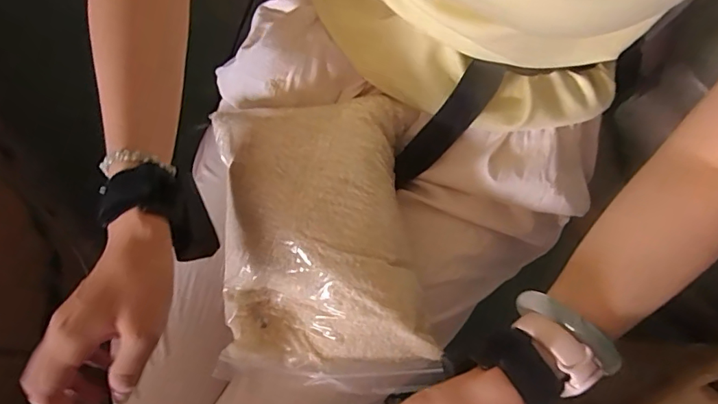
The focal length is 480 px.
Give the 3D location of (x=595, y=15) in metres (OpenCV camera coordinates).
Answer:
(0.115, -0.090, 0.258)

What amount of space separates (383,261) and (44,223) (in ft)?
1.753

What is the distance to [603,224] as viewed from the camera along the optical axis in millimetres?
356

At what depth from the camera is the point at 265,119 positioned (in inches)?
16.68

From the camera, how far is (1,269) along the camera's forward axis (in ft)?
1.710

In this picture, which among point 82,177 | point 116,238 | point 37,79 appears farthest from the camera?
point 82,177

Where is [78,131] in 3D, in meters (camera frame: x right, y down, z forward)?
(-0.950, -0.237, 1.582)

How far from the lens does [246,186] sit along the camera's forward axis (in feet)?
1.322

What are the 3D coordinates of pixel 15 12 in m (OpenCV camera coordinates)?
(-0.920, -0.504, 1.263)

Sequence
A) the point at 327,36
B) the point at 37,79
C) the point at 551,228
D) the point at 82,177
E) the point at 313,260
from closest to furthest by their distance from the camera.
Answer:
the point at 313,260 < the point at 327,36 < the point at 551,228 < the point at 37,79 < the point at 82,177

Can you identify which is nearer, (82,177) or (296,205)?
(296,205)

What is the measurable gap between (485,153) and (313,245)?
0.176m

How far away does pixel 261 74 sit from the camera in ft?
1.517

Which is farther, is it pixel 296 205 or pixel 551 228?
pixel 551 228

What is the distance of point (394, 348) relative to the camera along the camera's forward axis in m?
0.399

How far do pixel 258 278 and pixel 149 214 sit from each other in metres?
0.117

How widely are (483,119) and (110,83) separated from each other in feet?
0.977

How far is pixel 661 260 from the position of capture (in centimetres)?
31.5

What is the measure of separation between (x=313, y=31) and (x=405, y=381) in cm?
32.2

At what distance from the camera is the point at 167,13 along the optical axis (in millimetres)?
368

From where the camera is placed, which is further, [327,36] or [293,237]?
[327,36]

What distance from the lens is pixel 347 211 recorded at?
1.282 ft
